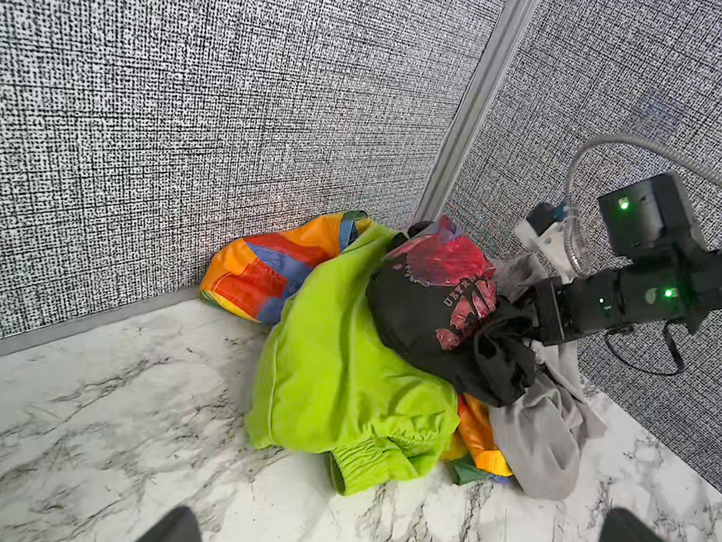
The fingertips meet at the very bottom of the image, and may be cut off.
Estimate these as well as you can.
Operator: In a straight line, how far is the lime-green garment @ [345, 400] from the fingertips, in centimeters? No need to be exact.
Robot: 31 centimeters
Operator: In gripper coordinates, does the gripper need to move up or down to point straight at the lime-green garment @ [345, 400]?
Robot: down
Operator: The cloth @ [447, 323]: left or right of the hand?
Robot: right
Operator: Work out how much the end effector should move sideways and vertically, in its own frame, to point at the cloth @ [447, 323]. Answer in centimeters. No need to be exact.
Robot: 5 centimeters to the right, 12 centimeters down
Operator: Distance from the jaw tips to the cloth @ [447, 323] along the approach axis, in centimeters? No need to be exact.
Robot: 28 centimeters
